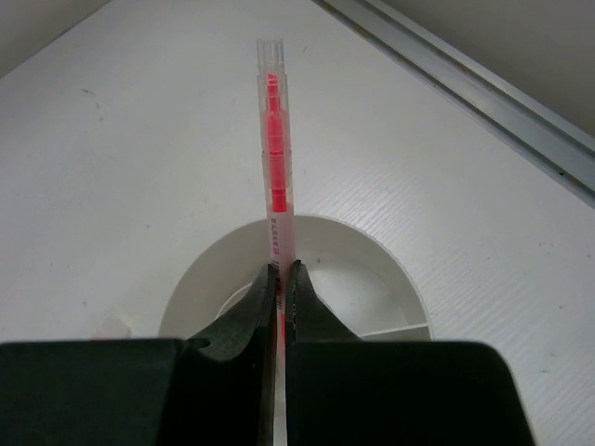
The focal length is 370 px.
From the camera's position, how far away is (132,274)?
12.84 inches

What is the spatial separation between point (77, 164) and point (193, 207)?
0.502 ft

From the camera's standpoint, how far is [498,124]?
0.325 meters

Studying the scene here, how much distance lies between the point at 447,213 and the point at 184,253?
224 millimetres

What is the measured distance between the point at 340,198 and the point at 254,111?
132 millimetres

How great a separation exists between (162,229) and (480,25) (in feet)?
1.144

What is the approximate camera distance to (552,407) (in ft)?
0.764

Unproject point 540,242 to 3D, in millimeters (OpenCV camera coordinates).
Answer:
(179, 12, 270)

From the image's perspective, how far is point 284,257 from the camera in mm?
135

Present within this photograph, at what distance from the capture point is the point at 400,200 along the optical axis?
30.3 cm

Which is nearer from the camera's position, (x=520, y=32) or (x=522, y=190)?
(x=522, y=190)

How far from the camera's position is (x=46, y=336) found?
32.0 cm

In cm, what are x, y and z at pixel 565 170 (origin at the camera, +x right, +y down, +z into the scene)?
(22.0, -4.5, 30.0)

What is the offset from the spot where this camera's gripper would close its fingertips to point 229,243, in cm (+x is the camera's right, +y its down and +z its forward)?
(-3.6, -0.8, 6.7)

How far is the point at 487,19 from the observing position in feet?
1.067

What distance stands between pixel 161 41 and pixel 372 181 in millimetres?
311

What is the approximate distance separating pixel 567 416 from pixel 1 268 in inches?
19.13

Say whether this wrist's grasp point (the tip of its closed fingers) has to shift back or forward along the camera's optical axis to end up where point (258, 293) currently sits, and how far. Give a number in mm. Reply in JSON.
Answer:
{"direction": "back", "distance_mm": 39}

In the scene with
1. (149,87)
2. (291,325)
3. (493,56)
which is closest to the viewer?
(291,325)

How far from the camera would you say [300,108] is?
0.356 metres

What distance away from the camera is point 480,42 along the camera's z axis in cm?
34.8

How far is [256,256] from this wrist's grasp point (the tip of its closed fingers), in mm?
74

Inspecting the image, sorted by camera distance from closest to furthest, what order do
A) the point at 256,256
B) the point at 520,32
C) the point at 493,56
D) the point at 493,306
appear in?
the point at 256,256
the point at 493,306
the point at 520,32
the point at 493,56

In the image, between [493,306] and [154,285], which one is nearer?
[493,306]

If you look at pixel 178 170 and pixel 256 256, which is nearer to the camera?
pixel 256 256

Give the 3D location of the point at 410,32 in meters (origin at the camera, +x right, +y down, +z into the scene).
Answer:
(0.115, -0.199, 0.375)

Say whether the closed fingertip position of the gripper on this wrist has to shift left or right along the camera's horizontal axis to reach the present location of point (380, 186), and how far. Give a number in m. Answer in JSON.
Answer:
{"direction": "right", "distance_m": 0.074}
